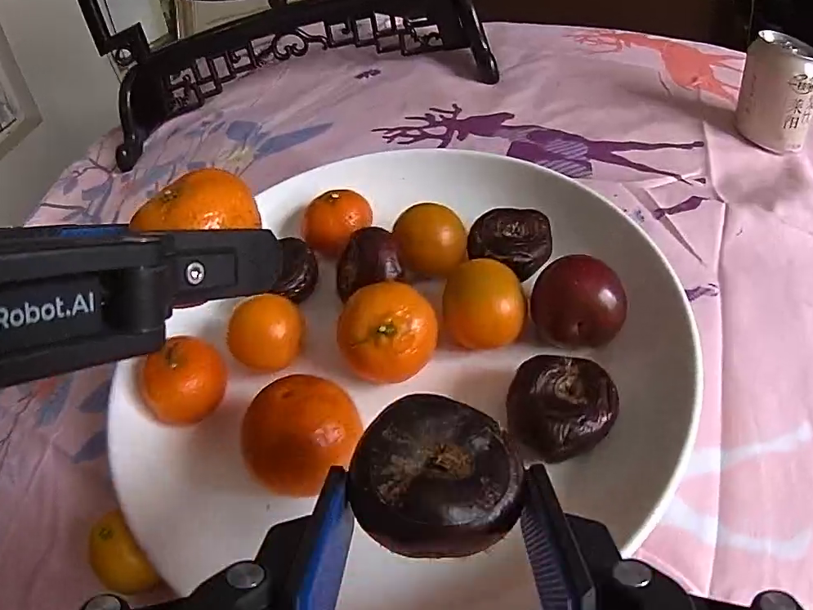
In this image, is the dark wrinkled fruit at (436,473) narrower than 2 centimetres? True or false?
False

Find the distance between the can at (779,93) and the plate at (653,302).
About 24.4 centimetres

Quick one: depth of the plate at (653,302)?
About 19.8 centimetres

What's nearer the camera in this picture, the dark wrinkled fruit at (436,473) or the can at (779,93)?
The dark wrinkled fruit

